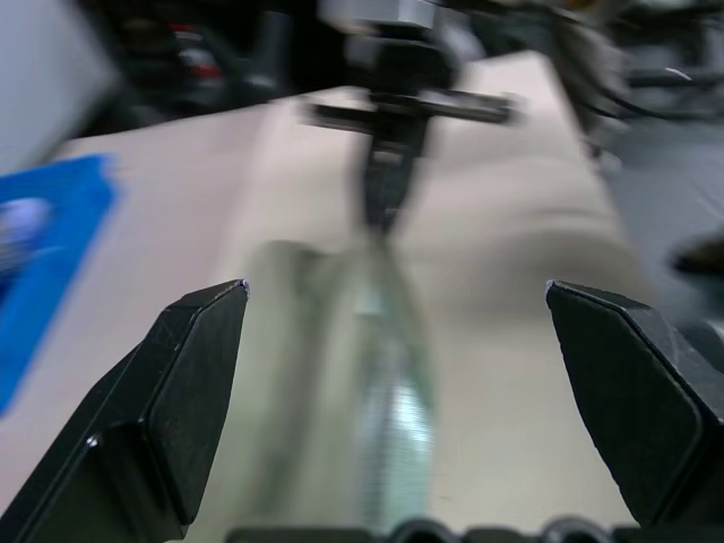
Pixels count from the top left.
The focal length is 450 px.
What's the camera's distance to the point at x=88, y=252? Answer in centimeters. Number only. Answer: 53.0
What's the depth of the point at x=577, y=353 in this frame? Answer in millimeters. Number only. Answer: 91
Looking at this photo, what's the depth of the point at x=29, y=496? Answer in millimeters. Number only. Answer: 52
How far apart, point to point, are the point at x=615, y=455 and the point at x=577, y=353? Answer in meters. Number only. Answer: 0.021
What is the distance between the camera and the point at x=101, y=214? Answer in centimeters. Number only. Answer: 56.1
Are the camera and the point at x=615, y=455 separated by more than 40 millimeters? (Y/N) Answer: Y.
